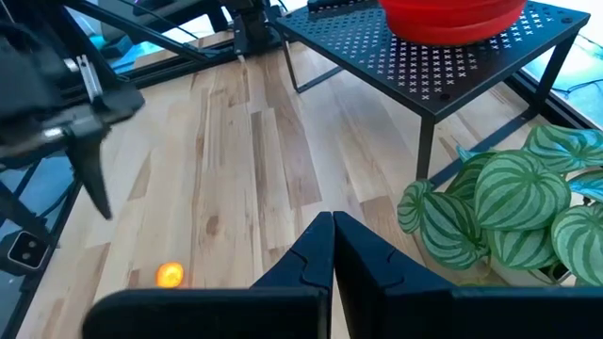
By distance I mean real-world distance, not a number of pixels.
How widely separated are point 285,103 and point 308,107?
0.05 m

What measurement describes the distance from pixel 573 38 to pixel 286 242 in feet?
1.31

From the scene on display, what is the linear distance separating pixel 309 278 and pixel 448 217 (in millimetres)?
234

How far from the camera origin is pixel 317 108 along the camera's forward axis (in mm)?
531

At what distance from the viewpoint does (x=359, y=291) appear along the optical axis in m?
0.07

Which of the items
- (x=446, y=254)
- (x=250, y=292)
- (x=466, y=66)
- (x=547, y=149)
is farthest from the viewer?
(x=466, y=66)

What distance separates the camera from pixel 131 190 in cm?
49.7

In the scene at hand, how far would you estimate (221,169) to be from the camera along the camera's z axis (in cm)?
48.3

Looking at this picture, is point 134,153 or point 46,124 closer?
point 46,124

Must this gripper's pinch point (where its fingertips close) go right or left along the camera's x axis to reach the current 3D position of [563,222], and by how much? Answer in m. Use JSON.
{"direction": "right", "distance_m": 0.154}

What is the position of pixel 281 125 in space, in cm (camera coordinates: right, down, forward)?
(-4.6, -7.5, 52.3)

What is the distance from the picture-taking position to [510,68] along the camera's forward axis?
11.53 inches

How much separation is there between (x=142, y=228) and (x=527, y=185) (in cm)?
45.8

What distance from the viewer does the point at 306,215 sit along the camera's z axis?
1.298 feet

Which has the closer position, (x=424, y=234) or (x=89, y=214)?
(x=424, y=234)

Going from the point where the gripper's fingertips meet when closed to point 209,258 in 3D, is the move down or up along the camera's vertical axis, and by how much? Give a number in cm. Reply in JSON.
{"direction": "down", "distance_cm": 9.3}

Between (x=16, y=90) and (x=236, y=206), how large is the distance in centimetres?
27.0

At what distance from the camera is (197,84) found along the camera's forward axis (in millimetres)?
679

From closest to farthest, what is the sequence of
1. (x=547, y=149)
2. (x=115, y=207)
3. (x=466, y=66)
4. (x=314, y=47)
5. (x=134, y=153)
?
1. (x=547, y=149)
2. (x=466, y=66)
3. (x=314, y=47)
4. (x=115, y=207)
5. (x=134, y=153)

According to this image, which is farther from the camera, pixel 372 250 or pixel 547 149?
pixel 547 149

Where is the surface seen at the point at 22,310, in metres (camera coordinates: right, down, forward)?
(-0.370, 0.182, 0.393)

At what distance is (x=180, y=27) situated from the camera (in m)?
0.88

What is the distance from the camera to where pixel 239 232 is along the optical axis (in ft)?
1.31

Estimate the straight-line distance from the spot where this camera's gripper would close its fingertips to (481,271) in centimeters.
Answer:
21.7

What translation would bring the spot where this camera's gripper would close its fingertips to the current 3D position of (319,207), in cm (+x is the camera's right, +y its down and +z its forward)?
(0.5, 3.1, 29.0)

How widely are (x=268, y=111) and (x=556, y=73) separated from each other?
0.42m

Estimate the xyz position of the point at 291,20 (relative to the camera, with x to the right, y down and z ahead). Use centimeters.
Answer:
(-2.5, -22.6, 46.2)
